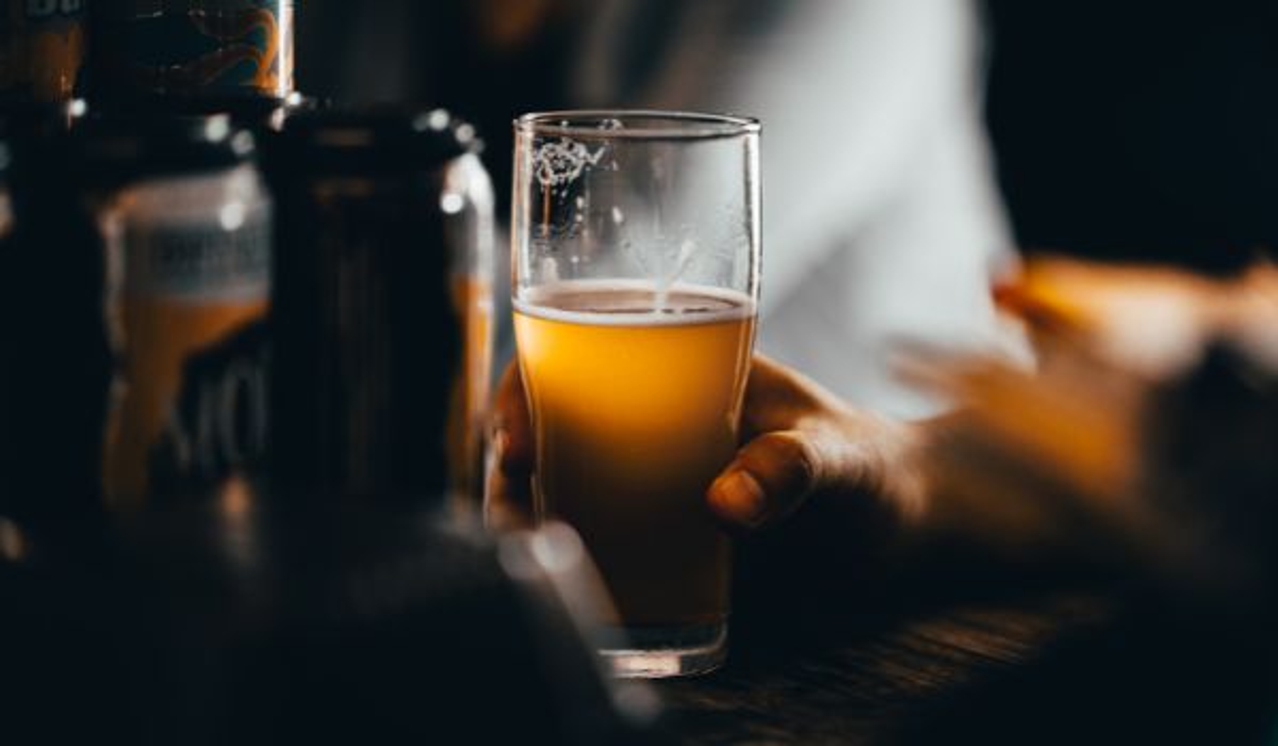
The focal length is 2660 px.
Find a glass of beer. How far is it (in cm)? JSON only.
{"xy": [640, 354], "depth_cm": 69.8}
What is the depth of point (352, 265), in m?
0.606
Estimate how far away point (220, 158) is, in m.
0.583
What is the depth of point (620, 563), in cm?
70.4
